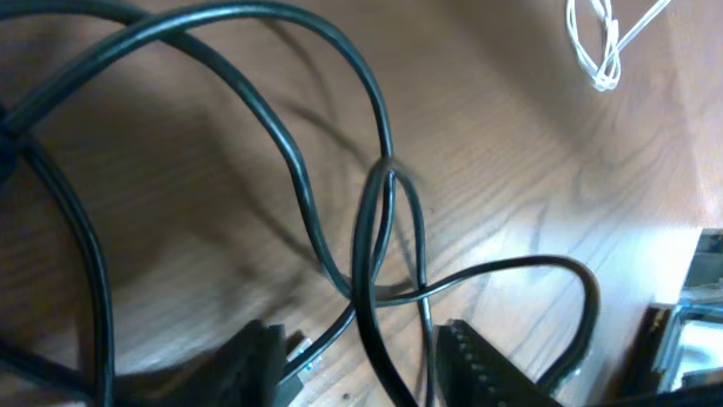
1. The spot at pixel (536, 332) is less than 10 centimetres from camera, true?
nope
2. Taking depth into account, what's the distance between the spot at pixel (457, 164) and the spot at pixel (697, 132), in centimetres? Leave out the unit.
66.5
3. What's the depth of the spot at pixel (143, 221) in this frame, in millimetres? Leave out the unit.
117
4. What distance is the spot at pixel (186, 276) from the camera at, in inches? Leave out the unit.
4.9
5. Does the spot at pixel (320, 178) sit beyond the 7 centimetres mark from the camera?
yep
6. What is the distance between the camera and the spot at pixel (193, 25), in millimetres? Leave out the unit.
124
